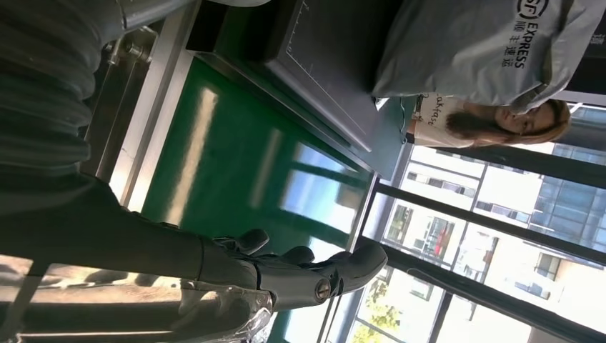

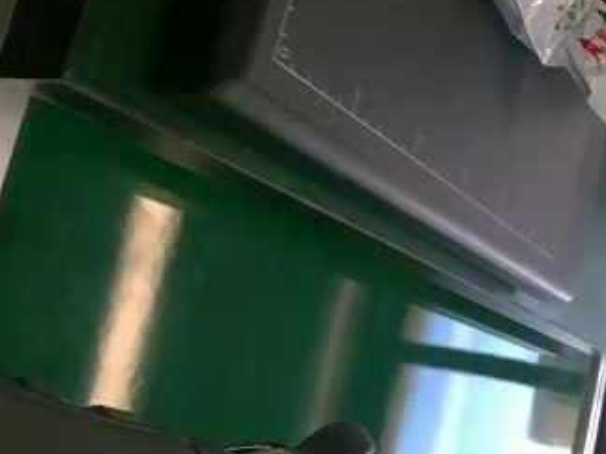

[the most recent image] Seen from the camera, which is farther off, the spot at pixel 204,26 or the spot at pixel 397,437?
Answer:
the spot at pixel 397,437
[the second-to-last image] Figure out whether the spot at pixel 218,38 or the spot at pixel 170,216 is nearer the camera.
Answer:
the spot at pixel 218,38
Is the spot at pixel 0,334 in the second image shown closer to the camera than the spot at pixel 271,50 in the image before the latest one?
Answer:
no
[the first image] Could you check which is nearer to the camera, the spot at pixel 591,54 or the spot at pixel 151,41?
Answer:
the spot at pixel 151,41
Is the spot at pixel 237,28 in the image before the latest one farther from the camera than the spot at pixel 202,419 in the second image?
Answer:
no
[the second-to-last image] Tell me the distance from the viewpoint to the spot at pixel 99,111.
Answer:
about 270mm
